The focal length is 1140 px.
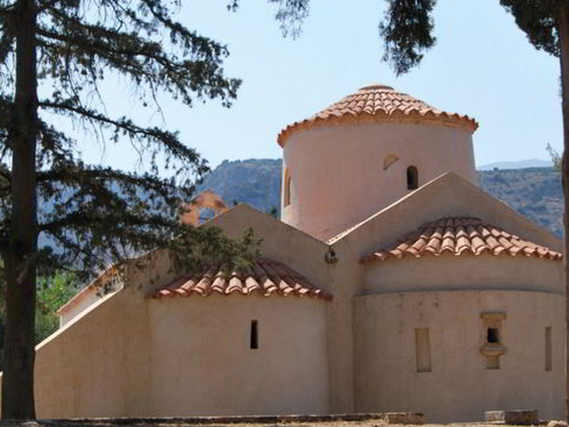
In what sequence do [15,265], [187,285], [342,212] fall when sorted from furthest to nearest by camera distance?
[342,212] > [187,285] > [15,265]

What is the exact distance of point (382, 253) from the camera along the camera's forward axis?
22923mm

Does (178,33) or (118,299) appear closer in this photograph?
(178,33)

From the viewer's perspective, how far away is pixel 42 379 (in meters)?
21.0

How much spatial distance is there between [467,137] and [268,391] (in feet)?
30.0

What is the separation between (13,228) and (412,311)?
28.7 feet

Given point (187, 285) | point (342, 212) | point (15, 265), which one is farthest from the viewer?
point (342, 212)

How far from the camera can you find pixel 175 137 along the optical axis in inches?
657

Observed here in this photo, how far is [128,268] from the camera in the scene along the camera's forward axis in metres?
17.6

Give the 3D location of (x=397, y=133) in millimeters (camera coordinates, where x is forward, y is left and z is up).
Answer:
(26400, -2599, 1852)

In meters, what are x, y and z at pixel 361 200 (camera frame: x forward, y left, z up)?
(26.22, -1.75, 0.29)

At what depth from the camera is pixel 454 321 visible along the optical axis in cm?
2185

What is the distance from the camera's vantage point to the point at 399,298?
22.3 metres

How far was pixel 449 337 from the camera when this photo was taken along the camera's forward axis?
21.9m

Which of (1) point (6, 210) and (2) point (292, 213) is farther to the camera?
(2) point (292, 213)

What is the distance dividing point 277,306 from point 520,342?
15.5 feet

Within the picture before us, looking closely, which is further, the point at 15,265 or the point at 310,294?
the point at 310,294

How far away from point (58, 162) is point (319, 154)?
11302mm

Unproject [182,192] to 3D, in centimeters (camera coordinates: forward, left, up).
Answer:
(1674, 150, 31)

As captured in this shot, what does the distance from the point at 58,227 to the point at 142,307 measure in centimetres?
558

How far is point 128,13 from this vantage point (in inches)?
642

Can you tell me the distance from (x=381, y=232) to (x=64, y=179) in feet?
28.9

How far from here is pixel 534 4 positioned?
18647 mm
